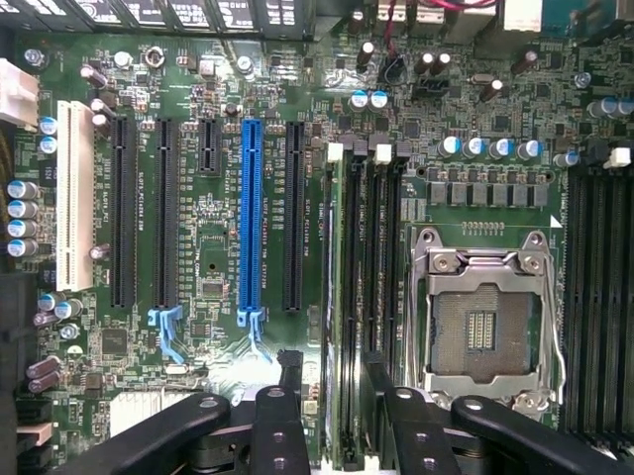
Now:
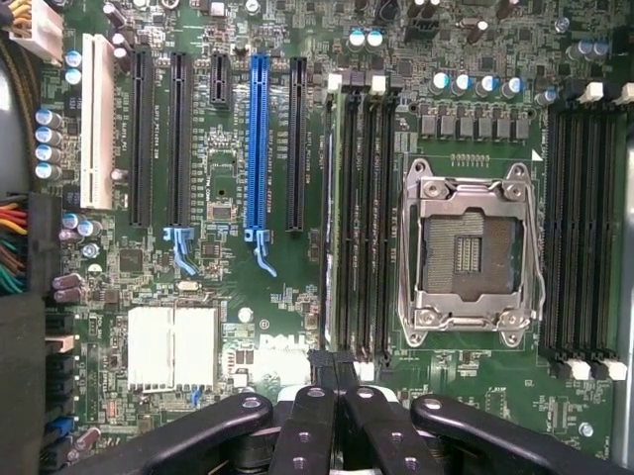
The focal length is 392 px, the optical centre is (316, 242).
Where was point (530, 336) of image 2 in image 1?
[549, 417]
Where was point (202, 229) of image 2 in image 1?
[191, 306]
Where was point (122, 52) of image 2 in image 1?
[101, 119]
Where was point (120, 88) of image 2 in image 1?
[101, 154]
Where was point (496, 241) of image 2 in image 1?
[512, 317]
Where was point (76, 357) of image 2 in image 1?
[55, 446]
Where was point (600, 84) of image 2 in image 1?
[627, 150]
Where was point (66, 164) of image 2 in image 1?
[43, 238]
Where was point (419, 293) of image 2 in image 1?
[428, 375]
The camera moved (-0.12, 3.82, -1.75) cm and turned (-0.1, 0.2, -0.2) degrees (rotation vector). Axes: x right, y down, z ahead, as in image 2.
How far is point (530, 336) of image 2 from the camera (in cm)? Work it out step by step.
Same point in image 1: (549, 417)
Lens distortion: small
Without the rotation = (549, 417) rotated by (0.1, -0.2, 0.2) degrees = (546, 417)
Shift in y = 417 - 336 = 81 px
Pixels from centre = 417 - 242 = 175 px
Depth = (focal length · move down - pixels from centre · move ahead) / shift = (392 · 3.82 - 175 · (-1.75)) / 81 = (1497.44 - (-306.25)) / 81 = 1803.69 / 81 = 22.3 cm
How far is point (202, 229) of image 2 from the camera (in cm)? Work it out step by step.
Same point in image 1: (191, 306)
Lens distortion: small
Without the rotation = (191, 306) rotated by (0.1, -0.2, 0.2) degrees = (189, 305)
Shift in y = 305 - 229 = 76 px
Pixels from centre = 305 - 242 = 63 px
Depth = (focal length · move down - pixels from centre · move ahead) / shift = (392 · 3.82 - 63 · (-1.75)) / 76 = (1497.44 - (-110.25)) / 76 = 1607.69 / 76 = 21.2 cm
